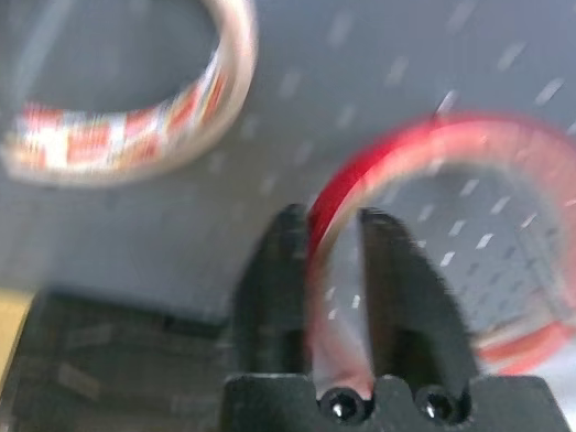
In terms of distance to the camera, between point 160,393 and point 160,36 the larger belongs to point 160,393.
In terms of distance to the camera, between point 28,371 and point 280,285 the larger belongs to point 28,371.
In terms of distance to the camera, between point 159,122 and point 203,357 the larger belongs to point 203,357.
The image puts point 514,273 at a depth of 285 mm.
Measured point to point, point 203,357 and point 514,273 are 214 mm apart.
